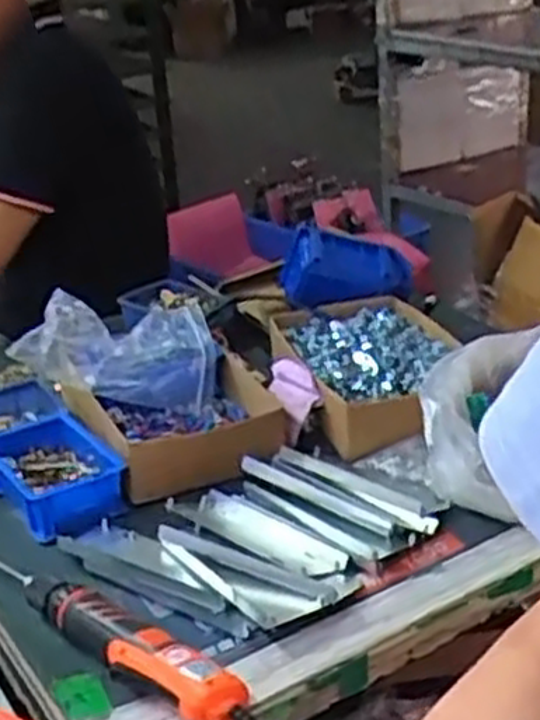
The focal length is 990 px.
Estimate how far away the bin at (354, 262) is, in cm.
127.6
